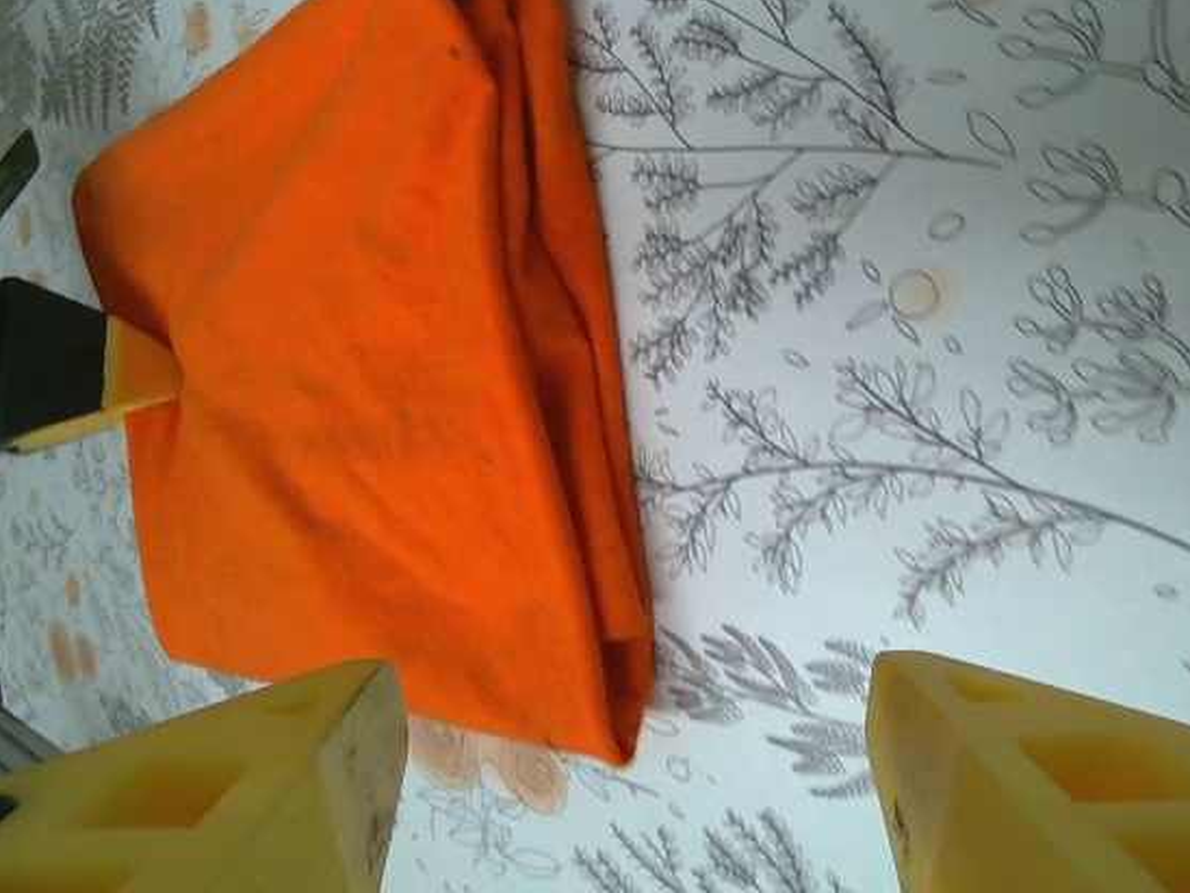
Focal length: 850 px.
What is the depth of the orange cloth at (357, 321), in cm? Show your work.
Physical span ≈ 20.1 cm
Opposite edges: (300, 6), (428, 714)
Span in the image = √((428 − 300)² + (714 − 6)²) = 719 px
Depth = focal length × physical span / span in the image = 850 × 20.1 / 719 = 23.8 cm
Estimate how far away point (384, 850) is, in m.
0.088
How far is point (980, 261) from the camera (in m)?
0.150
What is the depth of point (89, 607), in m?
0.458
